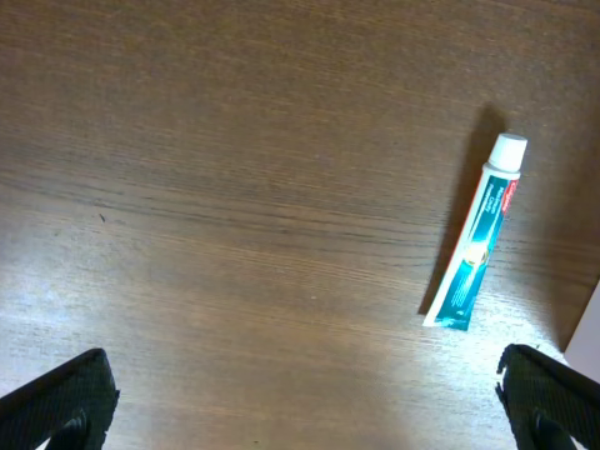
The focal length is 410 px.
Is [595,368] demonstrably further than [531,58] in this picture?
Yes

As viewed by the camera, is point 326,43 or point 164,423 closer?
point 326,43

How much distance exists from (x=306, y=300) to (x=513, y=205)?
6.17 inches

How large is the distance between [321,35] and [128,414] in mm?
343

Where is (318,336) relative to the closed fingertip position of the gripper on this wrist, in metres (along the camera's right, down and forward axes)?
(0.012, 0.053, 0.219)

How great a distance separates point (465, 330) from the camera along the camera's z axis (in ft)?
0.97

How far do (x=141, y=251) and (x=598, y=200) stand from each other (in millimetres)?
312

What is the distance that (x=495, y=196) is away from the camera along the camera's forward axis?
24.0 centimetres

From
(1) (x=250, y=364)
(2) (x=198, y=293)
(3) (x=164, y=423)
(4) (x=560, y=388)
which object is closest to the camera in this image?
(4) (x=560, y=388)

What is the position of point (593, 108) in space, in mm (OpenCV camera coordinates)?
(176, -70, 236)

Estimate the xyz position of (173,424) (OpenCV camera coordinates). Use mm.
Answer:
(-112, 177, 361)

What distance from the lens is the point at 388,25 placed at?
8.81 inches

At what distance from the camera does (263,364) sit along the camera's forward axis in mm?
328

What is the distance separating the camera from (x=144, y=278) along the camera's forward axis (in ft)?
0.98

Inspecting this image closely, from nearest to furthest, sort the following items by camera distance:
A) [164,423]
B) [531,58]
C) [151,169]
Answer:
[531,58]
[151,169]
[164,423]

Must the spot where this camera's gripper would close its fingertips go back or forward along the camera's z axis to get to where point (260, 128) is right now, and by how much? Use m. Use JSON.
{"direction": "forward", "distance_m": 0.155}

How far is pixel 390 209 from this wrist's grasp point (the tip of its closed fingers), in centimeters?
18.8

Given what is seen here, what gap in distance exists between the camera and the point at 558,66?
22.8 centimetres

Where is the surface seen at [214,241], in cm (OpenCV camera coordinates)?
(-5.9, 1.2, 28.4)

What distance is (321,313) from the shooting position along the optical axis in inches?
12.01

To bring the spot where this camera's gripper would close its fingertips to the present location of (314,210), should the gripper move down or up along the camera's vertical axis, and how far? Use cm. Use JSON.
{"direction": "up", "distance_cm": 4.3}

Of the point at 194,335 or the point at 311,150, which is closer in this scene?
the point at 311,150

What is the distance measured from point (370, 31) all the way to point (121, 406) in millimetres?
354

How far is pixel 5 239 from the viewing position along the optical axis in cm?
29.0

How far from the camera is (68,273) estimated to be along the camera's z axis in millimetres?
300

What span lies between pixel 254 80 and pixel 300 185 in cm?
7.0

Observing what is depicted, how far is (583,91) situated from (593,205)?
0.252 feet
